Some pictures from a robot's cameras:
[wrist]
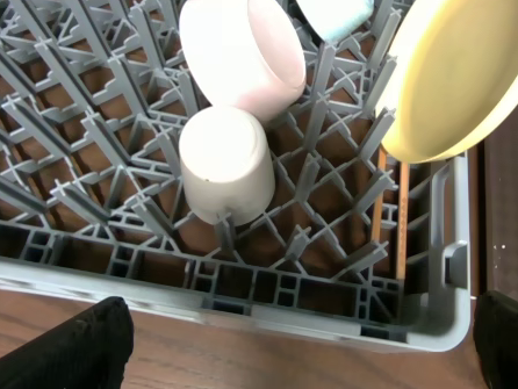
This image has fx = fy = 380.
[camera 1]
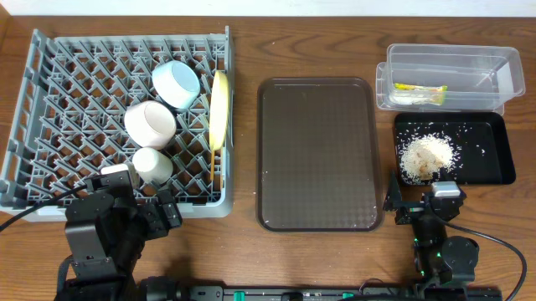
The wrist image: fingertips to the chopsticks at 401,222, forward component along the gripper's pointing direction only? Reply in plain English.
21.4 cm along the approach axis.
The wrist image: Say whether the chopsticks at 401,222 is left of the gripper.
nope
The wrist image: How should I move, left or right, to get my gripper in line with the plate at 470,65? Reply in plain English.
The answer is right.
